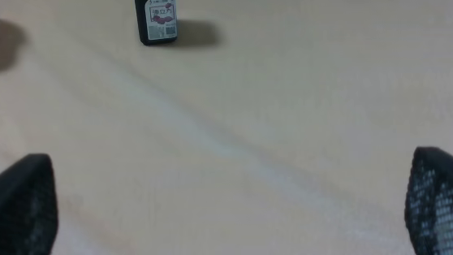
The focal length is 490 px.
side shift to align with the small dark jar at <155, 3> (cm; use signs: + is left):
5.3
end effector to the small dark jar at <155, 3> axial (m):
0.391
